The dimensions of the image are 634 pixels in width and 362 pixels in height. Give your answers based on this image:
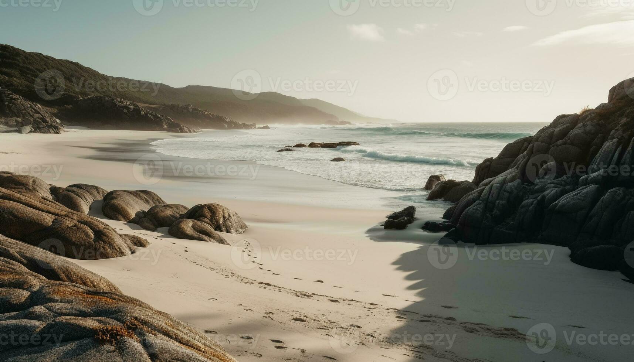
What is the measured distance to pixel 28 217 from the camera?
17.5 feet

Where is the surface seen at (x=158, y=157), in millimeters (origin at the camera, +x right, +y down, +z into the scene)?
(-11151, -1650, 26234)

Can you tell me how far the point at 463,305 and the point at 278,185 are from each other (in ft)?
40.6

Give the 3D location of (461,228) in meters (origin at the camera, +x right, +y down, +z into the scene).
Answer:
(3.92, 1.30, 10.11)

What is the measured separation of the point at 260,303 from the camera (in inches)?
202

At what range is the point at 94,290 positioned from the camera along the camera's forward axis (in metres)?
3.20

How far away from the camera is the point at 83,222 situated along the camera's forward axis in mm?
6027

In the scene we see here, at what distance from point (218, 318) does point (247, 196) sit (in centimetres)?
1053

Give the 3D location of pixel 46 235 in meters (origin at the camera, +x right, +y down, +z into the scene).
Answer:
(-3.91, 0.78, 5.40)

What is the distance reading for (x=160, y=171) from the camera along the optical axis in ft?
65.0

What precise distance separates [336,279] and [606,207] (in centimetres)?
639

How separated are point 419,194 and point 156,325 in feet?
50.2

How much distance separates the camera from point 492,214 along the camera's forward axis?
1017 centimetres

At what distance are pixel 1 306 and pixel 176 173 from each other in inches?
697

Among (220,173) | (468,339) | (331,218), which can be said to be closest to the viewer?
(468,339)

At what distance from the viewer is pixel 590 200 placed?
8844 millimetres

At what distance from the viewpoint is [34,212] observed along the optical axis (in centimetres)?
548

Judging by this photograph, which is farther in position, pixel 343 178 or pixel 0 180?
pixel 343 178

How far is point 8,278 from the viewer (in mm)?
3051

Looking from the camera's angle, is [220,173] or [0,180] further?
[220,173]

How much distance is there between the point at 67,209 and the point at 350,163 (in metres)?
22.2

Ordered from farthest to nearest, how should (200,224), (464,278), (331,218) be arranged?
(331,218) → (200,224) → (464,278)

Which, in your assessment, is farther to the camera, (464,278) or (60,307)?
(464,278)
